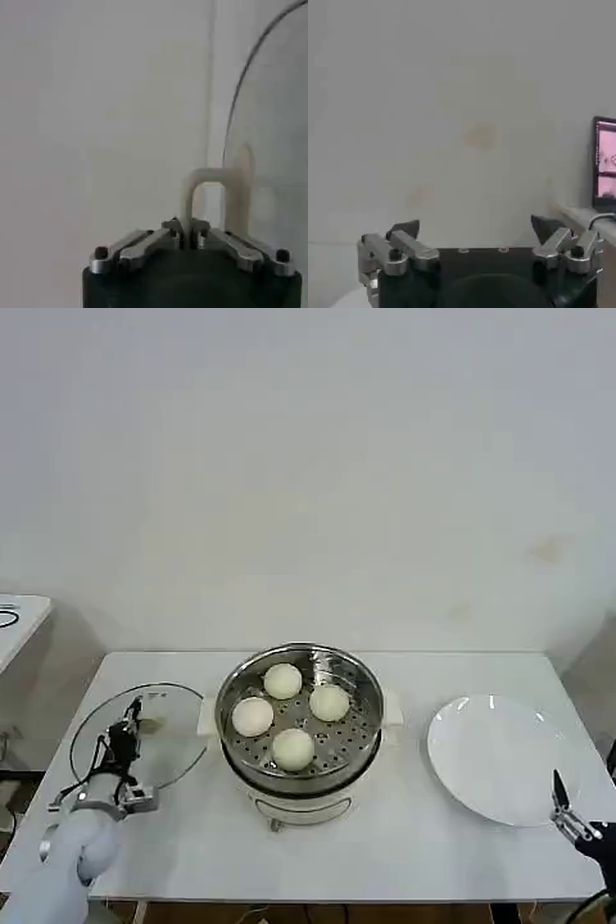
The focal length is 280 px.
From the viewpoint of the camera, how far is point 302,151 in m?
0.226

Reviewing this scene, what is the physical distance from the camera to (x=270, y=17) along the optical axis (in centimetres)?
28.0

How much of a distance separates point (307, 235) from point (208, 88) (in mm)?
309

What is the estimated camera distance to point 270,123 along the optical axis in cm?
28.0

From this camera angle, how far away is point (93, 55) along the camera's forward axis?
17.90 inches

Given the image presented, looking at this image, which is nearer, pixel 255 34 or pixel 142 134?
pixel 255 34

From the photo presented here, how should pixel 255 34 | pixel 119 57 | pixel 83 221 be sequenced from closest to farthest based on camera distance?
1. pixel 255 34
2. pixel 119 57
3. pixel 83 221

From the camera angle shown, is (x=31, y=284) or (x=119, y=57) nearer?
(x=119, y=57)

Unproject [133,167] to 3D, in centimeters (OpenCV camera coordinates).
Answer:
(-3.5, 2.4, 49.1)

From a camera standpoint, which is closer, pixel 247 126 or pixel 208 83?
pixel 247 126

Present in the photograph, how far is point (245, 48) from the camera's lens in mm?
340

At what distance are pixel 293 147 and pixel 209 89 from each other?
0.835 feet

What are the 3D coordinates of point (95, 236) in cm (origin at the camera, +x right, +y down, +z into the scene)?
(-10.7, 15.1, 51.2)

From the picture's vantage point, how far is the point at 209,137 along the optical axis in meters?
0.484

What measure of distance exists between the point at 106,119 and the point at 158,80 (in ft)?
0.361

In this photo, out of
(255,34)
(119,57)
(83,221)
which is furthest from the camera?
(83,221)

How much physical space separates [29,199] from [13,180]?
43mm

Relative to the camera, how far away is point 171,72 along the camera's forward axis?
18.25 inches

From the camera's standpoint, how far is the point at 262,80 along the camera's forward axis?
0.971 feet

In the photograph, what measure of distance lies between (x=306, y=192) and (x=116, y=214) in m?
0.354

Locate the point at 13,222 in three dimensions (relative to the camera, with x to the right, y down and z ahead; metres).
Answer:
(-0.247, 0.122, 0.501)

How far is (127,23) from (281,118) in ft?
1.007

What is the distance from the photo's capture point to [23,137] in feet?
1.555
